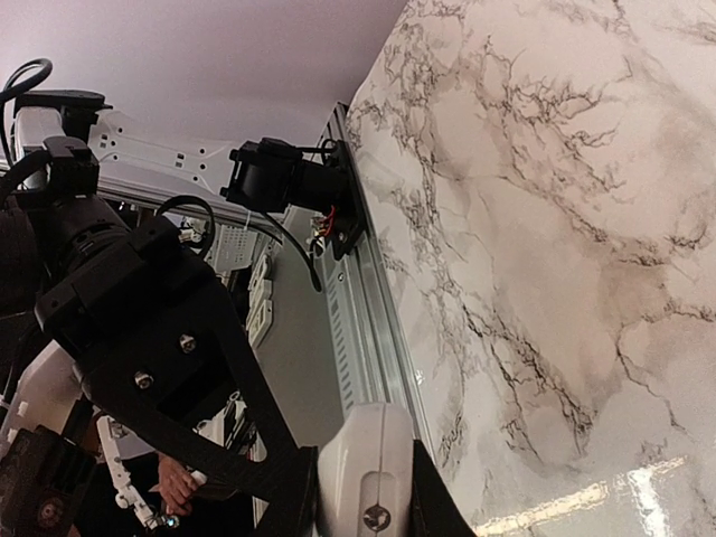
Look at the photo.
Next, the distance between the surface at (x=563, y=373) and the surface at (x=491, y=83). roughly 0.222 meters
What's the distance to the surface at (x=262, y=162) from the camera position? roughly 0.424 meters
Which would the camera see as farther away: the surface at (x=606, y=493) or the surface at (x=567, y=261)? the surface at (x=567, y=261)
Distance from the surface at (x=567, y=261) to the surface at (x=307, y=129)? roughly 0.565 meters
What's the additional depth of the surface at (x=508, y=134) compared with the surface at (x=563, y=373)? roughly 0.071 meters
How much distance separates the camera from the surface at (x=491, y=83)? roughly 0.269 meters
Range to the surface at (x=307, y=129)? roughly 0.658 meters
